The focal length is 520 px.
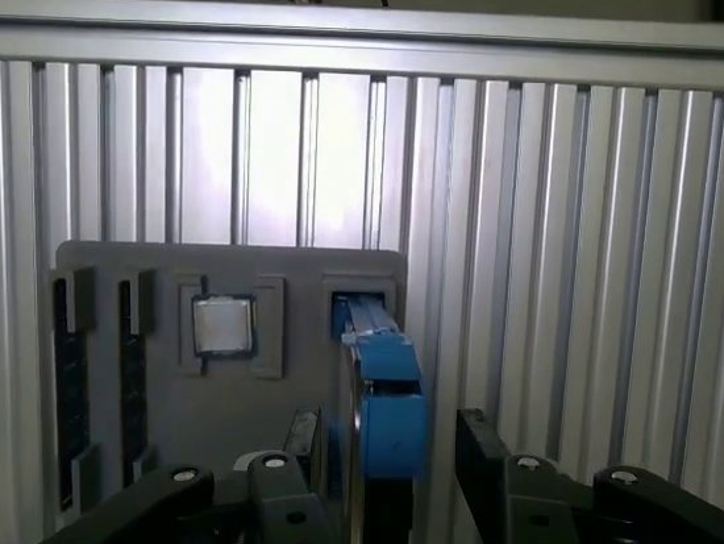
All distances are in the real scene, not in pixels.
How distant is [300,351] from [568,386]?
0.165 m

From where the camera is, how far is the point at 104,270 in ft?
0.972

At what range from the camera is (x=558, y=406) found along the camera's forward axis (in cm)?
32.4

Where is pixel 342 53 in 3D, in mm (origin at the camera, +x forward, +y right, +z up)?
(299, -11, 125)

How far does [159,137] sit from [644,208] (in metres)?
0.290

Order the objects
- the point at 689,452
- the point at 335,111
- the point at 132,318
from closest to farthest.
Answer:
the point at 132,318 < the point at 335,111 < the point at 689,452

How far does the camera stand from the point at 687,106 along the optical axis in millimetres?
308

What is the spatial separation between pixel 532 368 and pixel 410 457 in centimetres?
18.3

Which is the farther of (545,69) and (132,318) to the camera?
(545,69)

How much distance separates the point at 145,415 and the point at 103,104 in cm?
18.6

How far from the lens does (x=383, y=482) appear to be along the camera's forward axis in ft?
0.539

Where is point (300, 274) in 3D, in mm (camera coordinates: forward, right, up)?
(303, -36, -2)

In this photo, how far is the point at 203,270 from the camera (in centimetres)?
30.0

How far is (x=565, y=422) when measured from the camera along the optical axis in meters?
0.323

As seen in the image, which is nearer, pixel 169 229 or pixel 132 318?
pixel 132 318

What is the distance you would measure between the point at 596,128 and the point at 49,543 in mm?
320

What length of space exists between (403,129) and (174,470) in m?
0.243

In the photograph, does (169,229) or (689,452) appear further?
(689,452)

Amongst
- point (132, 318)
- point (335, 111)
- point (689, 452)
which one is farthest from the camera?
point (689, 452)

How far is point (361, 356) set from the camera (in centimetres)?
16.9

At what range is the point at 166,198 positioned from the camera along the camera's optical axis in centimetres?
30.4

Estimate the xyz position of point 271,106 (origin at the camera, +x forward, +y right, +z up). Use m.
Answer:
(0.301, -0.052, 0.096)

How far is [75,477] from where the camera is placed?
29.1 centimetres
